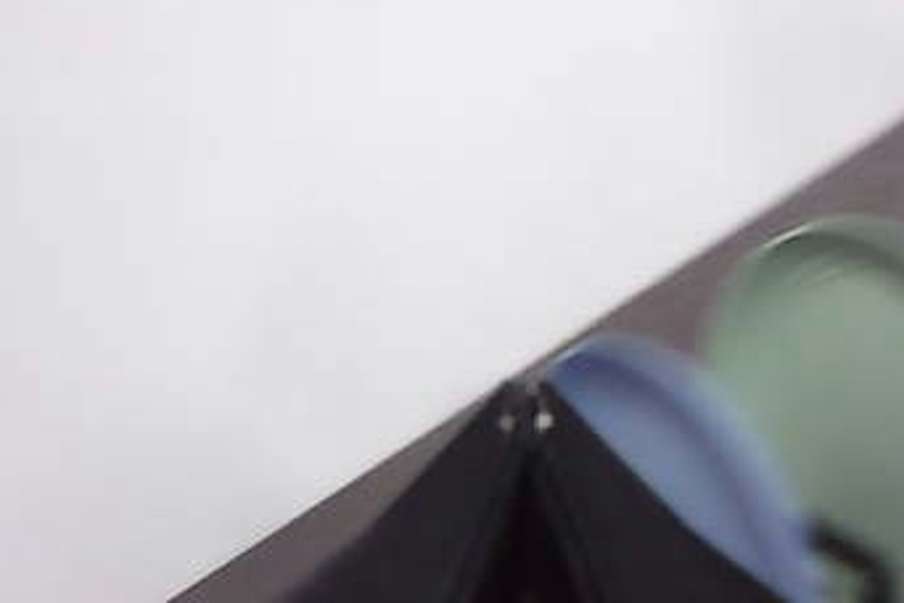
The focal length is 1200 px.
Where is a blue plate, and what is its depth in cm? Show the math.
Pixel: (648, 403)
Endpoints: (589, 339), (821, 578)
Size in pixels = sqrt((821 - 589)^2 + (578 - 339)^2) = 333 px
Actual size: about 13.2 cm
Depth = focal length * actual size / size in pixels = 1200 * 13.2 / 333 = 47.6 cm
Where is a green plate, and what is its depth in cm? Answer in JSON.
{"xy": [870, 358], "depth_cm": 56.5}
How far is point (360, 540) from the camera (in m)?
0.10
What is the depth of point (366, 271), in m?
0.82
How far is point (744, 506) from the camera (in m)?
0.47
